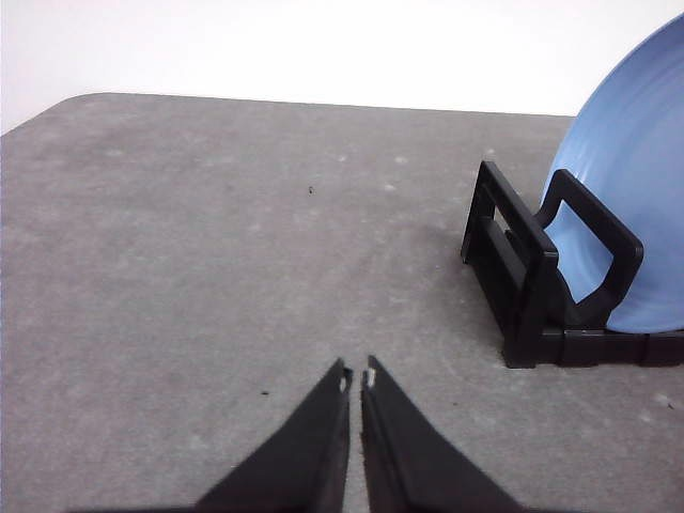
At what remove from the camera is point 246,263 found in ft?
1.170

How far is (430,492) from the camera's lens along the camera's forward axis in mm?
71

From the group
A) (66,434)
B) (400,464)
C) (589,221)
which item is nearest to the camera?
(400,464)

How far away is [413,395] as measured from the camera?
0.261 metres

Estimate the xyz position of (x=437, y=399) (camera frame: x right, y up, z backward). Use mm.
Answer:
(44, -77, -260)

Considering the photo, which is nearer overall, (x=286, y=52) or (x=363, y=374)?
(x=363, y=374)

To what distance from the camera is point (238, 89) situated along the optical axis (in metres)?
0.687

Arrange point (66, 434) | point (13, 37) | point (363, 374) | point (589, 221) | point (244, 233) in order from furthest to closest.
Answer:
point (13, 37) > point (244, 233) > point (589, 221) > point (66, 434) > point (363, 374)

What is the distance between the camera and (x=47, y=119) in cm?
59.2

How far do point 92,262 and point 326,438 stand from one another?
12.68 inches

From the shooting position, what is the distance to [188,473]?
0.715 feet

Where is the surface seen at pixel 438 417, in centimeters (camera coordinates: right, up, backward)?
(4.3, -8.3, -25.0)

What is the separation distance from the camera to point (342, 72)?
2.211 feet

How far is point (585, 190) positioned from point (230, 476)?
290mm

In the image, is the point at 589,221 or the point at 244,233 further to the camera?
the point at 244,233

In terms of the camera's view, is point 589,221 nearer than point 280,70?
Yes

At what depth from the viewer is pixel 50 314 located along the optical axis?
30.1 centimetres

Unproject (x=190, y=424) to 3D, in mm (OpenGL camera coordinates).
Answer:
(-81, -83, -239)

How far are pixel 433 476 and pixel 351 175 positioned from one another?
0.437 meters

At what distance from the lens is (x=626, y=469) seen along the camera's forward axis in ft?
0.754

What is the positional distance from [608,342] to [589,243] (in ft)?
0.242

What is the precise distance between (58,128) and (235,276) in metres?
0.377

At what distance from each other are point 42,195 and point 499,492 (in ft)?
1.551
